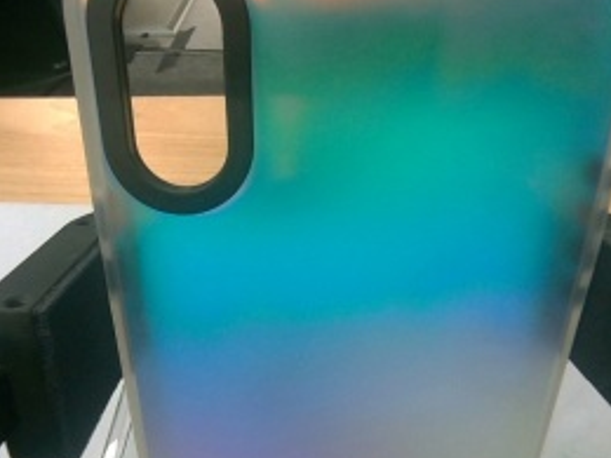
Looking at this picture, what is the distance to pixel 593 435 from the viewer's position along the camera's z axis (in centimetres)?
15.0

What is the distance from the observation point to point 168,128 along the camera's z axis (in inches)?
11.49

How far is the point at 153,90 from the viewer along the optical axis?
1471mm

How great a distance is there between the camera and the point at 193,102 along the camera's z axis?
304 mm

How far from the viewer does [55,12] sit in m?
1.296

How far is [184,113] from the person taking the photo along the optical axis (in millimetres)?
298

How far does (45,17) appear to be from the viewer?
1.282m

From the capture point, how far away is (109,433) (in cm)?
16.5

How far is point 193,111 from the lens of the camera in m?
0.299
